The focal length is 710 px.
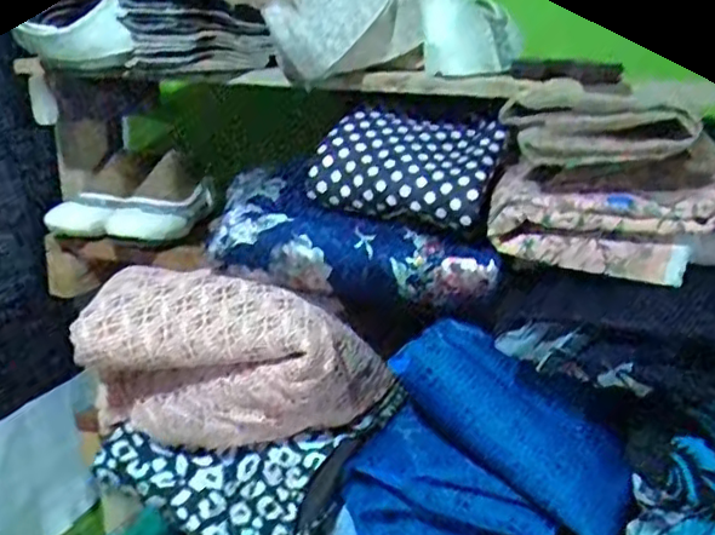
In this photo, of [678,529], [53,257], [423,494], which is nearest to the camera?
[678,529]

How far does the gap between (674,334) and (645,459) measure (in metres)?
0.112

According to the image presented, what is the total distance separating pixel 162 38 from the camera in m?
0.733

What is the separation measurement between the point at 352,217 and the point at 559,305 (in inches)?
8.24

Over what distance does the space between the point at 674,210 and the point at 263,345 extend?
1.249 feet

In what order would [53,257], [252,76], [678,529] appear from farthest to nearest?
[53,257], [252,76], [678,529]

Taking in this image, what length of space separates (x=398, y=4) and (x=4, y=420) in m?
0.712

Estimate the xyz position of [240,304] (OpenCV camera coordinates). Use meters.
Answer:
(-0.116, 0.037, 0.705)

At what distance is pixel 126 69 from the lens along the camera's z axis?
737mm

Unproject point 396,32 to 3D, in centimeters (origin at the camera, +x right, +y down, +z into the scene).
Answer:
(3.9, -23.4, 70.7)

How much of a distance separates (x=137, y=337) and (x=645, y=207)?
48.4cm

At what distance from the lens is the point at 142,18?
709 mm

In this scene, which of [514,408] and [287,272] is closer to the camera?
[514,408]

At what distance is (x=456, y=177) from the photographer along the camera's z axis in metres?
0.650

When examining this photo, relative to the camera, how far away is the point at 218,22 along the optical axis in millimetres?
740

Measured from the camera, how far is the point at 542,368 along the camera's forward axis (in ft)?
1.985

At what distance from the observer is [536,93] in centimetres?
63.9

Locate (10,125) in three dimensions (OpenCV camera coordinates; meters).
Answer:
(-0.420, -0.172, 0.861)

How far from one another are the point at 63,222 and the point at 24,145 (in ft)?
0.475

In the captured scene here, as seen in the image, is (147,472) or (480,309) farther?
(147,472)

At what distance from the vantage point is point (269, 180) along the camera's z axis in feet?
2.404

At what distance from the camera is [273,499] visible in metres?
0.734

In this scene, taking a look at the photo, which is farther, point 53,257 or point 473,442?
point 53,257
